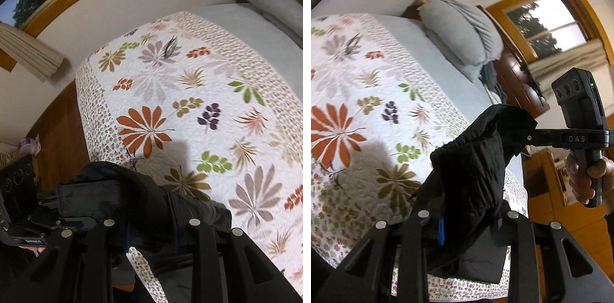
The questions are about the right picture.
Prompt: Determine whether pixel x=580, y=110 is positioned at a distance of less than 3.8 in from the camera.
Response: no

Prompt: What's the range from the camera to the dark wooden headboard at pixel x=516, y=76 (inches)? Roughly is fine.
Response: Maybe 63 in.

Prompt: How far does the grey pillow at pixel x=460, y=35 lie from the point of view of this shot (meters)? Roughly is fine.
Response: About 0.77 m from the camera.

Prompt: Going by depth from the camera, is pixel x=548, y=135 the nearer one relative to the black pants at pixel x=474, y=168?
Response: no

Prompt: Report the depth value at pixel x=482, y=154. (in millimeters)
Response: I'd say 94 mm.

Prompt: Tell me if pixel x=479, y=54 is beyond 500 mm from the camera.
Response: yes

